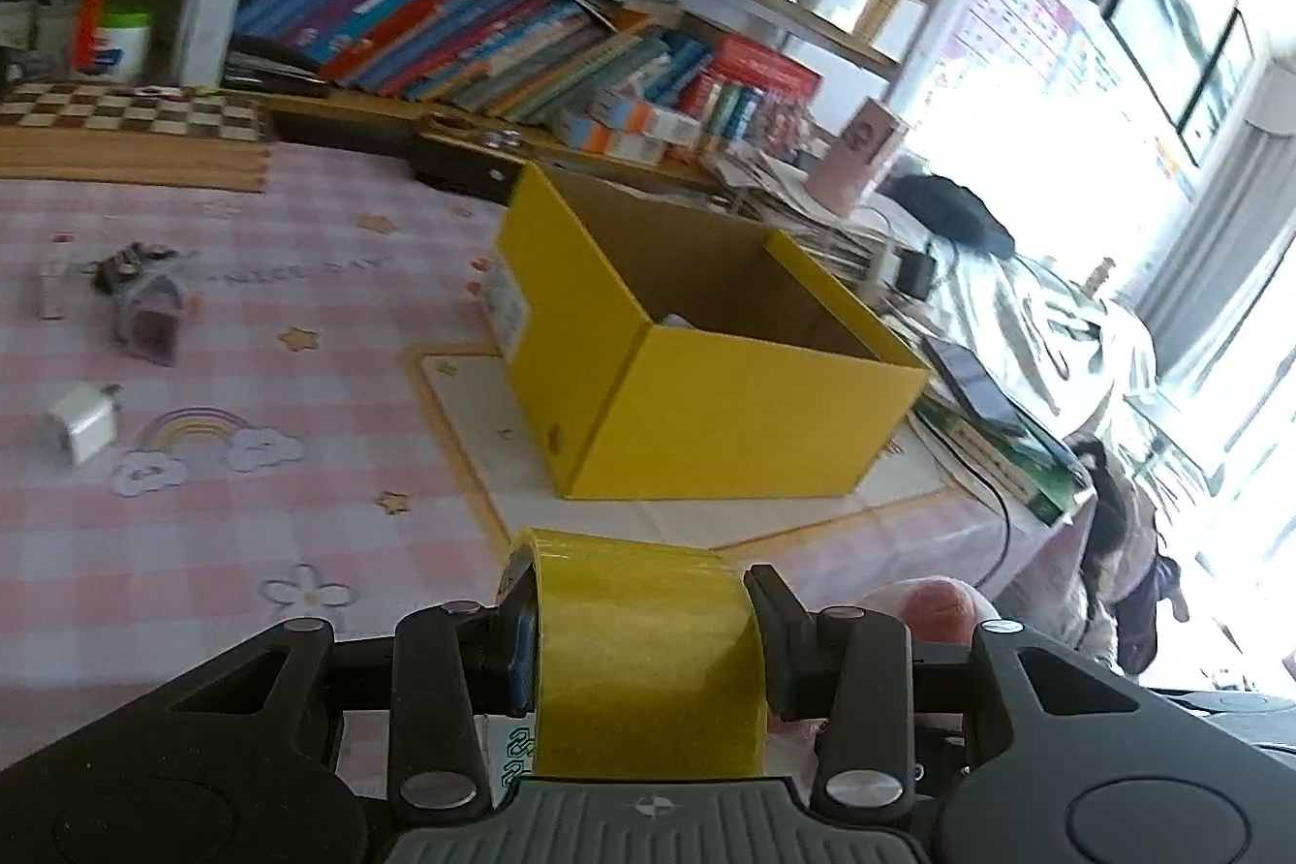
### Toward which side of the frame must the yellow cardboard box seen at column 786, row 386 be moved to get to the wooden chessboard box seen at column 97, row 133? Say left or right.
left

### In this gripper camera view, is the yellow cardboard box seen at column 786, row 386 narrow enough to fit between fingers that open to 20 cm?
nope

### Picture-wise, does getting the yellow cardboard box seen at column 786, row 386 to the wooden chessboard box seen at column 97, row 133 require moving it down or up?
up

